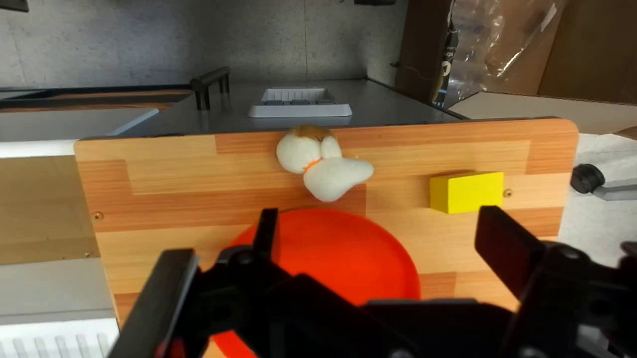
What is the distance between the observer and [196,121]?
34.6cm

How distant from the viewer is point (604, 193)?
2.719 ft

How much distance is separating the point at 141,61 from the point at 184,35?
107mm

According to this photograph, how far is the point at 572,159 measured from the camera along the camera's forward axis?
11.61 inches

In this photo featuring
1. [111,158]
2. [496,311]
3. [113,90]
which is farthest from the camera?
[113,90]

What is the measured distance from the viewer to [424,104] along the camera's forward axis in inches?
16.53

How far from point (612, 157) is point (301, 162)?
908 mm

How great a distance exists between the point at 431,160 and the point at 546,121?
3.62 inches

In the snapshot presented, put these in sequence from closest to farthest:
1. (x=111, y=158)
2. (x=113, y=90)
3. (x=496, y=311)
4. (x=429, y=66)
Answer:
(x=496, y=311) → (x=111, y=158) → (x=429, y=66) → (x=113, y=90)

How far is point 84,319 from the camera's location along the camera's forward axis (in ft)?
1.064

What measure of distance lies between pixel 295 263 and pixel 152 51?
624 mm

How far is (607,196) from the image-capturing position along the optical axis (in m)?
0.819

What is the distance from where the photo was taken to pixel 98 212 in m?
0.289

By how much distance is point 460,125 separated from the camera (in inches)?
11.03

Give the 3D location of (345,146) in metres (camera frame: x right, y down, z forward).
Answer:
(0.020, -0.026, 0.281)

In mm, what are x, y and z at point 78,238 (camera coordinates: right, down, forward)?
(-265, 64, 403)

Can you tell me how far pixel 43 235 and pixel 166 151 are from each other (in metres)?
0.235

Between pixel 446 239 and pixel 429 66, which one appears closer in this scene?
pixel 446 239

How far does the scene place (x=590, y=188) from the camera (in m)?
0.831

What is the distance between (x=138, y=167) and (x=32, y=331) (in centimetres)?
18.9

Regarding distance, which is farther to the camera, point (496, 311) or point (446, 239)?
point (446, 239)

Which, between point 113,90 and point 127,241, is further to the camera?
point 113,90

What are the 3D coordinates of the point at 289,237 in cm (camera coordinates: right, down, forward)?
(-2.5, 4.8, 30.7)
